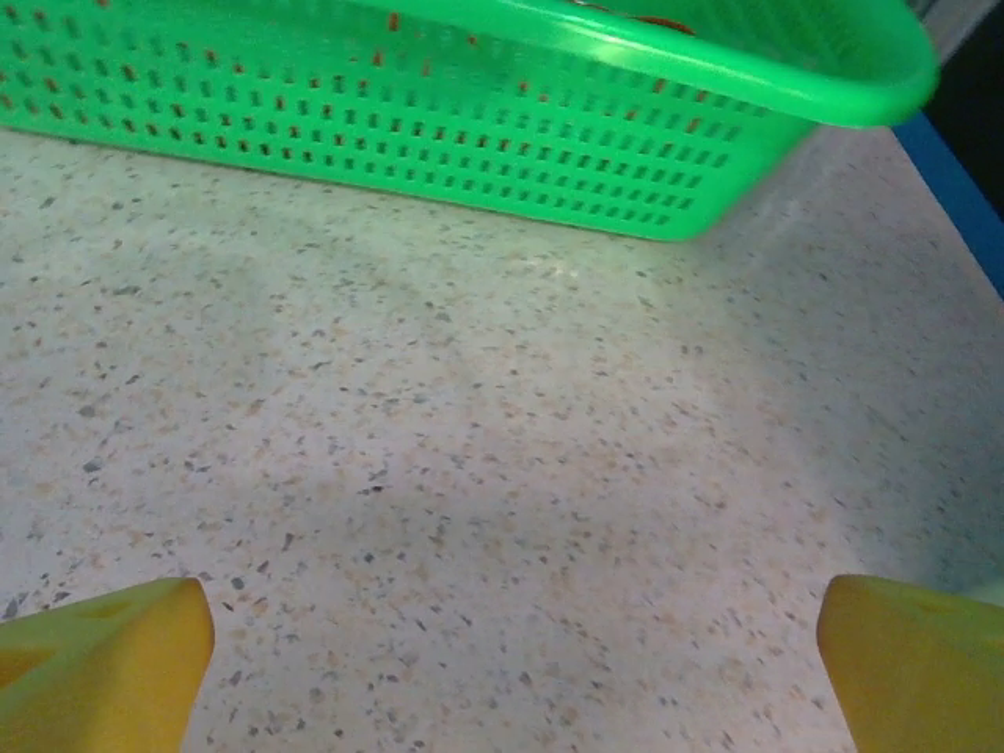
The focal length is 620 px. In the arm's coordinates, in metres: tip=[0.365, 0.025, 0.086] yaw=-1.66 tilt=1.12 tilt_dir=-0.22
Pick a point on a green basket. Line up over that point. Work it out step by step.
Green basket: at (556, 110)
Going straight down, the gripper lands at: (435, 697)
Error right in the image ≈ 0.017 m
Error up in the image ≈ 0.157 m
Image right, in the arm's axes = (cos(yaw), sin(yaw)) = (cos(-1.66), sin(-1.66)) = (-0.089, -0.996)
Image up, in the arm's axes = (-sin(yaw), cos(yaw)) = (0.996, -0.089)
Move = error right × image right + error up × image up = 0.017 × (-0.089, -0.996) + 0.157 × (0.996, -0.089) = (0.155, -0.031) m
Goal = tip + move = (0.365, 0.025) + (0.155, -0.031) = (0.520, -0.006) m
Length of the move = √(0.155² + (-0.031)²) = 0.158 m
Lined up already (within 0.02 m)? 0.158 ≥ 0.02, so no
